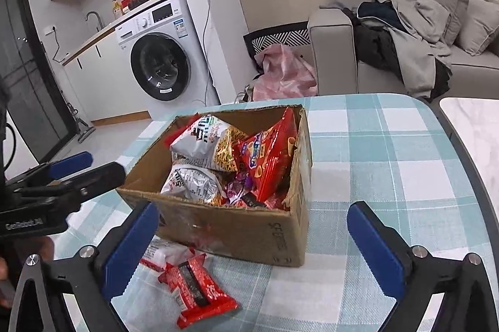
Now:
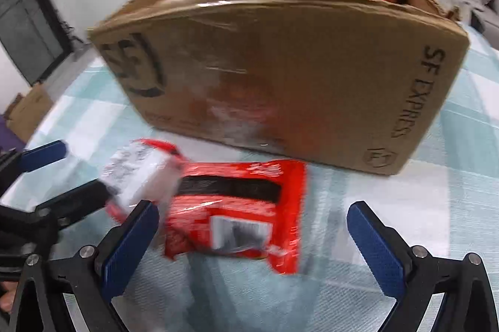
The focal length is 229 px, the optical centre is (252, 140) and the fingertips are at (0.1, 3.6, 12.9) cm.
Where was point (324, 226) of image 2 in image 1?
[255, 296]
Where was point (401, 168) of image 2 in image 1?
[303, 261]
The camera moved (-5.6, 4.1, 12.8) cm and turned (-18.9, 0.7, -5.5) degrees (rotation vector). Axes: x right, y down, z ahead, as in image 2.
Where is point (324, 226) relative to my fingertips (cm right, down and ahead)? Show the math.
Match in image 1: (255, 296)
Lens distortion: too large to triangulate
Depth by eye ≈ 12.7 cm
Right of the camera ≈ 4.3 cm
Down from the camera ≈ 5.2 cm
Offset = (right, down, depth) − fingertips = (4.3, 5.2, 12.7) − (0.1, 3.6, 12.9) = (4.2, 1.6, -0.2) cm
Is that point where the fingertips would close? maybe
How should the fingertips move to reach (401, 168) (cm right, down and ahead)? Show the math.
Match in image 1: (303, 261)
Lens distortion: too large to triangulate
Depth by eye ≈ 12.6 cm
Right of the camera ≈ 9.8 cm
Down from the camera ≈ 1.8 cm
Offset = (right, down, depth) − fingertips = (9.8, 1.8, 12.6) − (0.1, 3.6, 12.9) = (9.7, -1.8, -0.3) cm
Is that point where the fingertips would close? no
